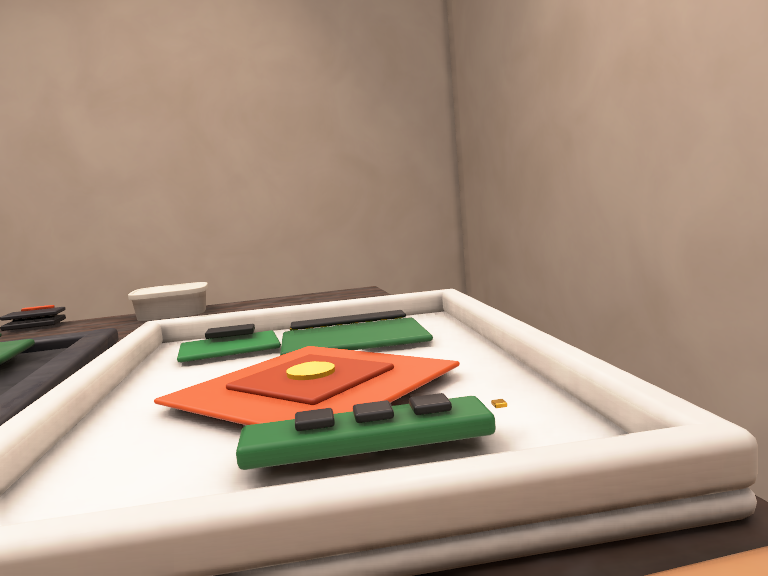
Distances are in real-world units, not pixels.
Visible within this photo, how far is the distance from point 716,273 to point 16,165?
254.4cm

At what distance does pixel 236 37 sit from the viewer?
2.54m

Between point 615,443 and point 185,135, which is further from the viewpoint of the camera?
point 185,135

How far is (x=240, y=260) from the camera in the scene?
104.58 inches

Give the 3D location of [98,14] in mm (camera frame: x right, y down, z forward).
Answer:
(-1169, -1120, 2421)

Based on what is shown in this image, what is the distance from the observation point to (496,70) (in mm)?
2288

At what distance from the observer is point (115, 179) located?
98.68 inches

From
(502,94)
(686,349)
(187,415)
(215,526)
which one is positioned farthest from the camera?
(502,94)

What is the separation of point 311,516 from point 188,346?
461 mm

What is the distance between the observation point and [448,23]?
2732 mm

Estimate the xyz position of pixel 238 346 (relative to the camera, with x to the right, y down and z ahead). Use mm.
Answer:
(-159, 64, 647)

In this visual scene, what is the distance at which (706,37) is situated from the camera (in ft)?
4.13

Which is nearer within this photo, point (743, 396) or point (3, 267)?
point (743, 396)

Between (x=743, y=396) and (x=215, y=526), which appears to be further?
(x=743, y=396)

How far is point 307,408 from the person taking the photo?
0.42 m

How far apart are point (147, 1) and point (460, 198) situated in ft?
5.24

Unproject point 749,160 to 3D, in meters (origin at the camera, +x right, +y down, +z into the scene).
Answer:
(0.734, -0.256, 1.187)

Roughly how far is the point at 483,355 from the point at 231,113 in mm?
2304

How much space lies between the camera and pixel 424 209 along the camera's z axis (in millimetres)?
2814

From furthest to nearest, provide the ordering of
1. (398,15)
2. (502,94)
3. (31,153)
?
(398,15) > (31,153) > (502,94)

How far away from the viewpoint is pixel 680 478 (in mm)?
275

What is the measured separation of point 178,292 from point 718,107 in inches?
45.58

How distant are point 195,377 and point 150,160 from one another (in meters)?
2.21
